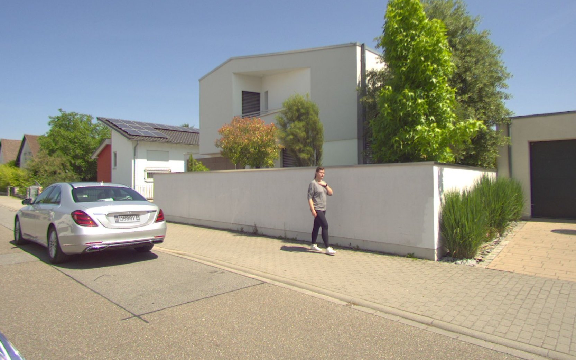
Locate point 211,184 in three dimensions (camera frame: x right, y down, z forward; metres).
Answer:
(-2.46, 0.12, 10.85)

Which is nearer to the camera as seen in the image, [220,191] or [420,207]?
[420,207]

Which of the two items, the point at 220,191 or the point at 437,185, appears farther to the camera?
the point at 220,191

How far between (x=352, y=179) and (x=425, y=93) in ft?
7.18

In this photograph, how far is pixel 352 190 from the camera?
24.6ft

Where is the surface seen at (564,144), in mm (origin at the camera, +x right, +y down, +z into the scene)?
(7896, -1008, 10243)

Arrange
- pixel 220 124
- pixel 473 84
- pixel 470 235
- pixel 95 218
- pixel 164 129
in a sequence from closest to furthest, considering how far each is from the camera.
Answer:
pixel 95 218 → pixel 470 235 → pixel 473 84 → pixel 220 124 → pixel 164 129

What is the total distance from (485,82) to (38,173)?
118 feet

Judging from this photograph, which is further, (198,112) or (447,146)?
(198,112)

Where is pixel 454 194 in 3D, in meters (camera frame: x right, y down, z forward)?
(3.18, 0.26, 6.80)

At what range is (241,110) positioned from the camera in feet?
55.2

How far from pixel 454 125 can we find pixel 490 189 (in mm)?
2418

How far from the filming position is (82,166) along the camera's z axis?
3936 cm

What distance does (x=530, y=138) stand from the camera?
10.4 meters

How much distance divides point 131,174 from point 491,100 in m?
21.6

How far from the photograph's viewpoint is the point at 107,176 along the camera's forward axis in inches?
1090

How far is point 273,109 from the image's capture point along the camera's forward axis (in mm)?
16236

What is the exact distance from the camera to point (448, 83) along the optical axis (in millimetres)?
6822

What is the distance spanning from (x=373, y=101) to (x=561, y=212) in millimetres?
6140

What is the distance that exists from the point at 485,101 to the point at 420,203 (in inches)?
199

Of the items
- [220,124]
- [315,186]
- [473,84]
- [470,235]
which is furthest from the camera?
[220,124]

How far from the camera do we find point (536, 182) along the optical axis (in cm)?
1068

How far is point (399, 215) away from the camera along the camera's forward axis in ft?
22.3
